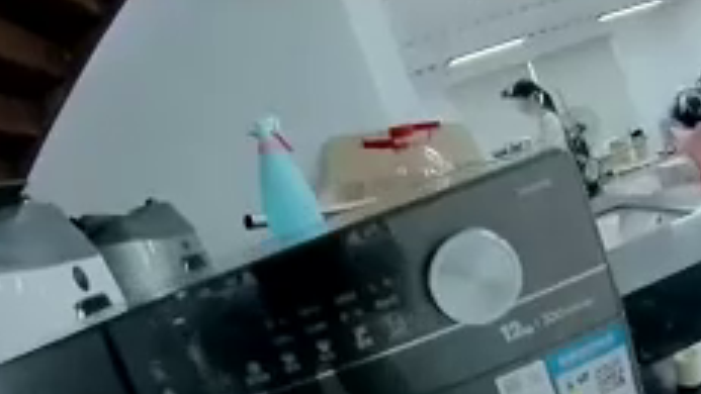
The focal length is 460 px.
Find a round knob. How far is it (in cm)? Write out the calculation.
Location: (471, 268)
Edges: (429, 275), (523, 275)
Apparent size = 523 − 429 = 94 px
Physical size ≈ 6.5 cm
Distance from the camera = focal length × physical size / apparent size = 460 × 6.5 / 94 = 31.8 cm
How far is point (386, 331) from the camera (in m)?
0.320
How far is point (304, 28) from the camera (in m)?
1.703
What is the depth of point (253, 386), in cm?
32.2
